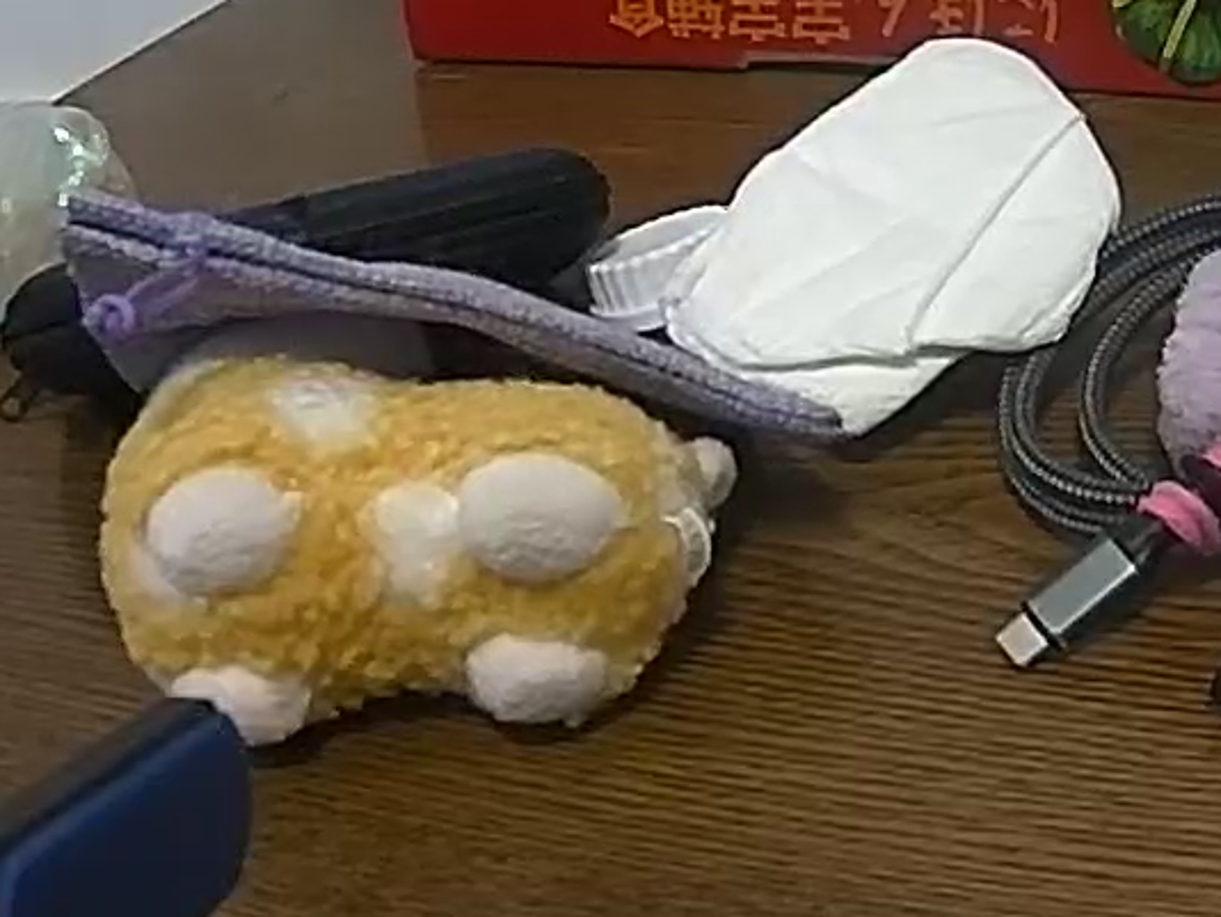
grip width for the yellow-and-white plush toy at column 325, row 540	5.2 cm
distance from camera to the yellow-and-white plush toy at column 325, row 540	26.1 cm
